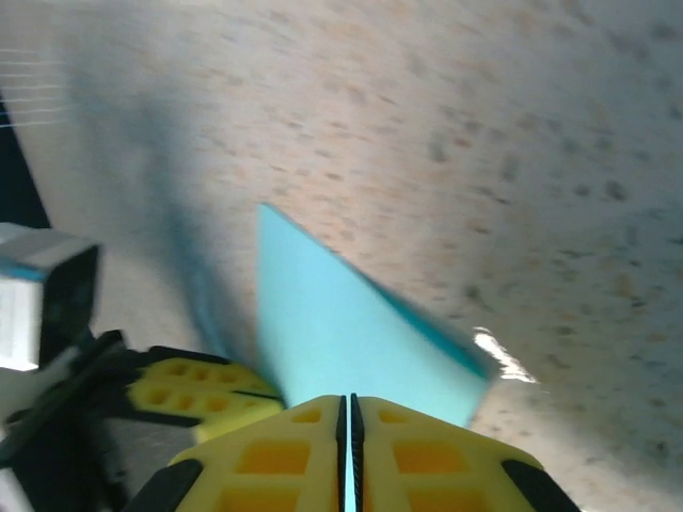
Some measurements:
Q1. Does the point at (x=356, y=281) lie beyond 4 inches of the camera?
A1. yes

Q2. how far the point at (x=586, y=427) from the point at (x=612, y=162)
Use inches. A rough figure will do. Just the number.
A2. 2

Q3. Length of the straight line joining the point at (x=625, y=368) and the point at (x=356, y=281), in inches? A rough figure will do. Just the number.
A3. 3

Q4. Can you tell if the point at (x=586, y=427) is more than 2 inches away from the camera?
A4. yes

